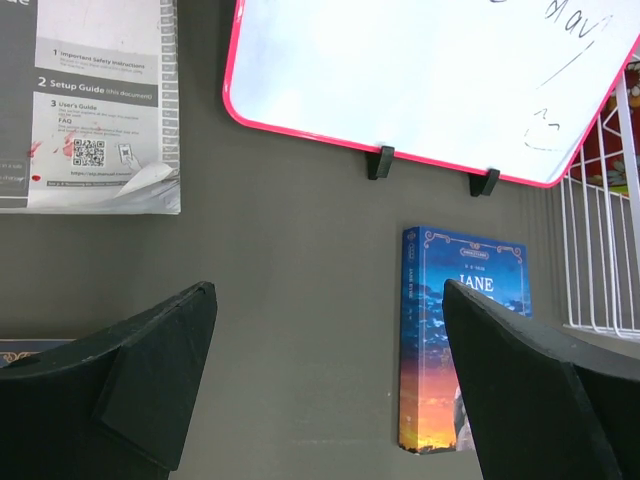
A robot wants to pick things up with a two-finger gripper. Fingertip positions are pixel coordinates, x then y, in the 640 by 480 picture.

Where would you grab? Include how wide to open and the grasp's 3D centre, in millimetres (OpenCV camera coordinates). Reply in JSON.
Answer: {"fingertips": [[136, 228], [149, 149]], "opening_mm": 63, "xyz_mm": [-136, -40, 291]}

